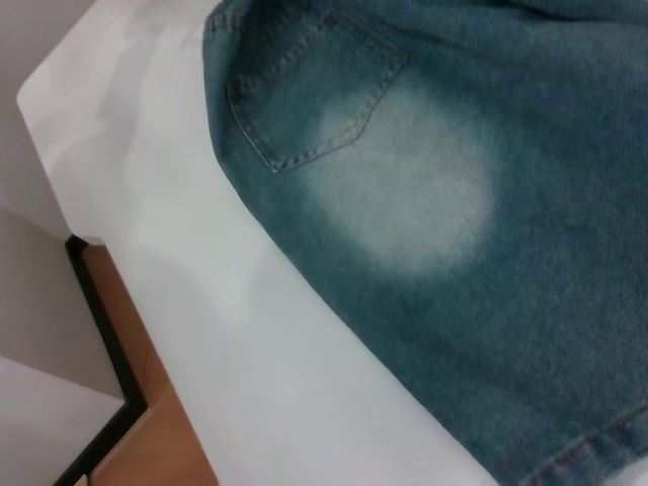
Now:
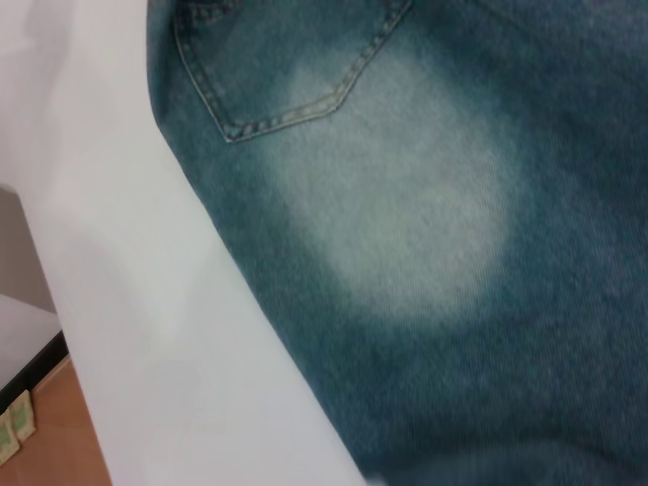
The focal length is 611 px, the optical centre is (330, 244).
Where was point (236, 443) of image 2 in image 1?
[299, 386]
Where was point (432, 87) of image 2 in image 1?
[429, 109]
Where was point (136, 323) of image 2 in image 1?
[210, 317]
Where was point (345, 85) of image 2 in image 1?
[363, 118]
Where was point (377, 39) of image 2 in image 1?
[384, 83]
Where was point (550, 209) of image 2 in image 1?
[522, 176]
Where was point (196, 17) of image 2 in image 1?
[244, 85]
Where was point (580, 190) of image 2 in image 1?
[543, 159]
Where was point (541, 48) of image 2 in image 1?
[505, 69]
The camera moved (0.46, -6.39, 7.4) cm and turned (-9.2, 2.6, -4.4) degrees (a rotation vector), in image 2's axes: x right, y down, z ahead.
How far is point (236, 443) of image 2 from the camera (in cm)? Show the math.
In image 1: (299, 386)
Lens distortion: small
Corrected for the turn = (299, 386) rotated by (9.2, -2.6, 4.4) degrees = (265, 282)
Shift in y = 282 − 443 = -161 px
Pixels from centre = 282 − 244 = 38 px
Depth = (focal length × move down − pixels from centre × move ahead) ÷ shift = (611 × (-6.39) − 38 × 7.4) ÷ (-161) = (-3904.29 − 281.2) ÷ (-161) = -4185.49 ÷ (-161) = 26.0 cm
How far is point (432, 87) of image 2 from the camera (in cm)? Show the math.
In image 1: (429, 109)
Lens distortion: small
Corrected for the turn = (429, 109) rotated by (9.2, -2.6, 4.4) degrees = (419, 10)
Shift in y = 10 − 87 = -77 px
Pixels from centre = 10 − 244 = -234 px
Depth = (focal length × move down − pixels from centre × move ahead) ÷ shift = (611 × (-6.39) − (-234) × 7.4) ÷ (-77) = (-3904.29 − (-1731.6)) ÷ (-77) = -2172.69 ÷ (-77) = 28.2 cm
